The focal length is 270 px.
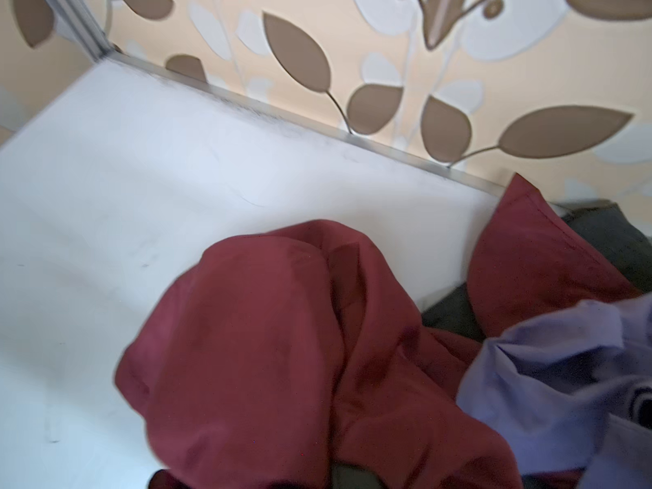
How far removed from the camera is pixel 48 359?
0.283 meters

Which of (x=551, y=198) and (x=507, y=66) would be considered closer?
(x=507, y=66)

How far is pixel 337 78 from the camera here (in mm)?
348

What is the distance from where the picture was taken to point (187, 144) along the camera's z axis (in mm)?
392

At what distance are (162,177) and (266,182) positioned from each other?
0.143 metres

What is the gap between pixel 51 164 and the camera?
0.371 metres

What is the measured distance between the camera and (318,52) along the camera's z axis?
0.327 meters

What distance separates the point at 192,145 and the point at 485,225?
0.417 meters

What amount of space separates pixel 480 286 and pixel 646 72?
0.239m

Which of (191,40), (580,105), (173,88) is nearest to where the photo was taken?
(580,105)

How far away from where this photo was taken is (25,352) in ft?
0.932

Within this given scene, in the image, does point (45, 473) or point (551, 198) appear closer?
point (45, 473)

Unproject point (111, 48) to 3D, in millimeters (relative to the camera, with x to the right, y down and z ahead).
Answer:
(-372, -318, 461)

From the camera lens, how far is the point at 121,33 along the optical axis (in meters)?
0.394

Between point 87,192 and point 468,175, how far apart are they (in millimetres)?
522

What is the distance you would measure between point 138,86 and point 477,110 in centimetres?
50.4

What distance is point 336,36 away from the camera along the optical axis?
0.304m

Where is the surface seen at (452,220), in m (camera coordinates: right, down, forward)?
(0.165, -0.030, 0.361)

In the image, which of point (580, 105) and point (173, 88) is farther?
point (173, 88)

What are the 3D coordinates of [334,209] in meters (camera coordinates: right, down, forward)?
(0.011, -0.043, 0.360)

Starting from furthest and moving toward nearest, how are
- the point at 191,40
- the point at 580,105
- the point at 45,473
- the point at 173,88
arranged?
the point at 173,88, the point at 191,40, the point at 580,105, the point at 45,473

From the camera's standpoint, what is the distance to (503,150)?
364mm

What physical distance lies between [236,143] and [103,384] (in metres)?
0.311
